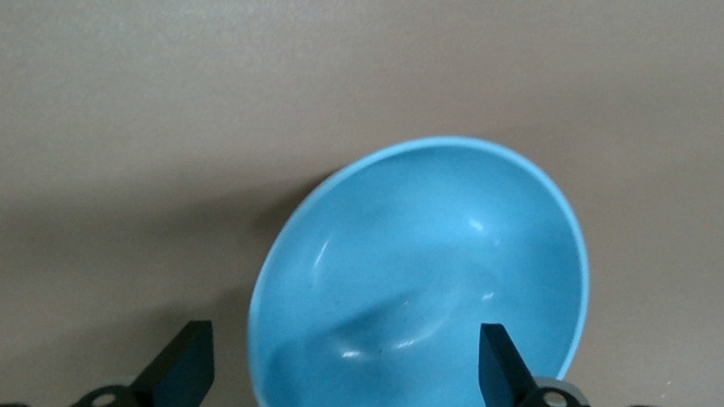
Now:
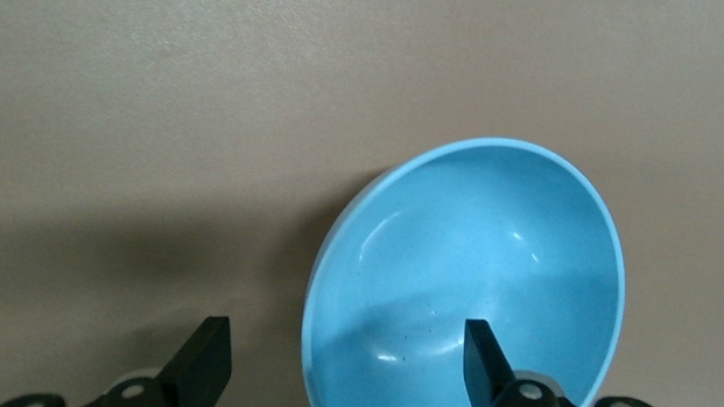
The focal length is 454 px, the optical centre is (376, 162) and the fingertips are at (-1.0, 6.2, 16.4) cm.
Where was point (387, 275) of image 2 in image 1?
[350, 271]
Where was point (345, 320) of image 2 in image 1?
[302, 324]
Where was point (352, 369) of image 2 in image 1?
[316, 369]
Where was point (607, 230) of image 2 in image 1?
[564, 215]
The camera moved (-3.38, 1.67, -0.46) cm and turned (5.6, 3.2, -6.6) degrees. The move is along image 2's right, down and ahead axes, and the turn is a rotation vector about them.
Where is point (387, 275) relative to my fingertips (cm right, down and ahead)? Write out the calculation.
Same point in image 1: (350, 271)
Lens distortion: small
Corrected for the turn = (350, 271) rotated by (-5.6, -3.2, 6.6) degrees = (308, 315)
Parallax in x = 308 − 387 = -79 px
Pixels from centre = 308 − 376 = -68 px
Depth = (focal length × move right − pixels from centre × move ahead) / parallax = (454 × (-3.38) − (-68) × (-0.46)) / (-79) = (-1534.52 − 31.28) / (-79) = -1565.8 / (-79) = 19.8 cm
Right of the camera = (x − centre x) × depth / focal length = (387 − 376) × 19.8 / 454 = 0.5 cm
Down from the camera = (y − centre y) × depth / focal length = (275 − 162) × 19.8 / 454 = 4.9 cm
Offset = (right, down, depth) − fingertips = (0.5, 4.9, 19.8) − (-1.0, 6.2, 16.4) = (1.5, -1.3, 3.4) cm
Is that point where the fingertips would close? no
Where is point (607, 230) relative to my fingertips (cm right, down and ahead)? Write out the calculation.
Same point in image 1: (564, 215)
Lens distortion: small
Corrected for the turn = (564, 215) rotated by (-5.6, -3.2, 6.6) degrees = (528, 279)
Parallax in x = 528 − 607 = -79 px
Pixels from centre = 528 − 376 = 152 px
Depth = (focal length × move right − pixels from centre × move ahead) / parallax = (454 × (-3.38) − 152 × (-0.46)) / (-79) = (-1534.52 − (-69.92)) / (-79) = -1464.6 / (-79) = 18.5 cm
Right of the camera = (x − centre x) × depth / focal length = (607 − 376) × 18.5 / 454 = 9.4 cm
Down from the camera = (y − centre y) × depth / focal length = (230 − 162) × 18.5 / 454 = 2.8 cm
Offset = (right, down, depth) − fingertips = (9.4, 2.8, 18.5) − (-1.0, 6.2, 16.4) = (10.4, -3.4, 2.1) cm
Is that point where the fingertips would close? no
